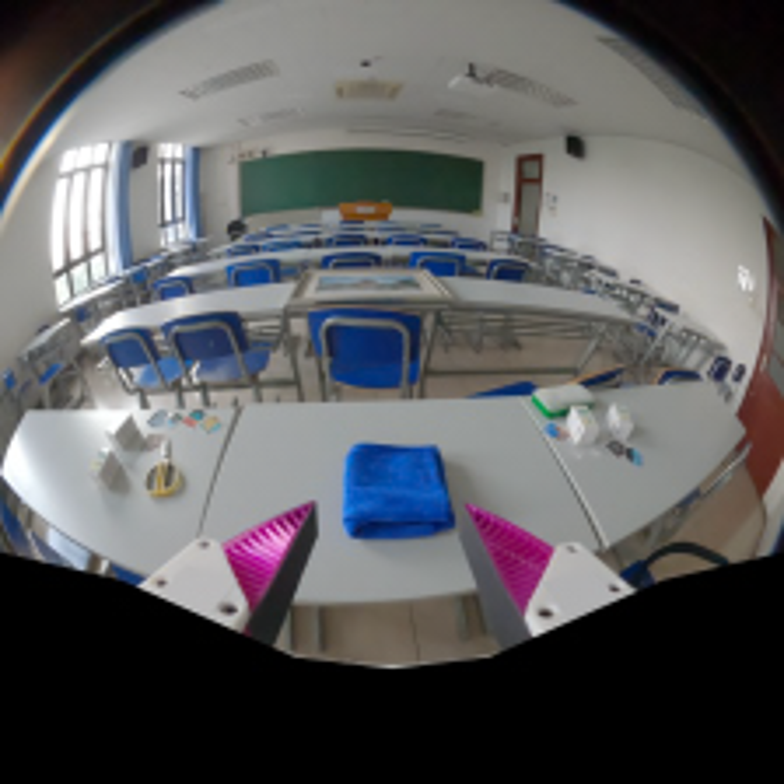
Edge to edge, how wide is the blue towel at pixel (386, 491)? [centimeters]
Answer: 13.8
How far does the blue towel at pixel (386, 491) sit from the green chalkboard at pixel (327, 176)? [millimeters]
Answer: 7045
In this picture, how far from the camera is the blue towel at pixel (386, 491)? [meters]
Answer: 0.397
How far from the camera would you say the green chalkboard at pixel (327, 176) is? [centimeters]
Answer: 535.7
